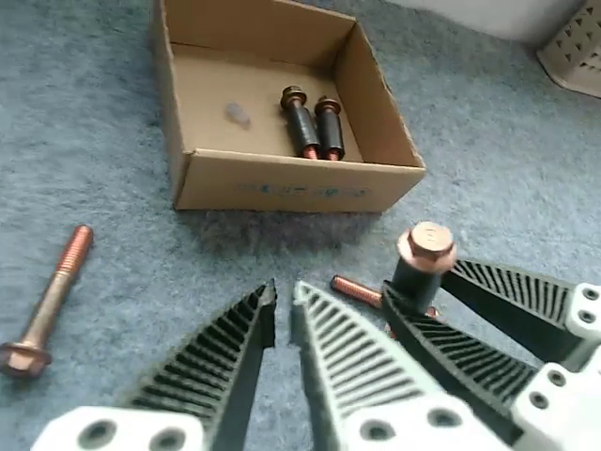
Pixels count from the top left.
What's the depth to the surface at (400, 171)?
263 mm, roughly.
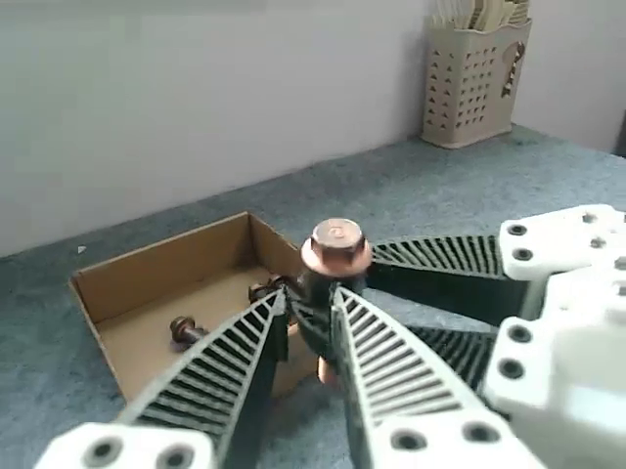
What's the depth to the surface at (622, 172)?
578 mm, roughly.
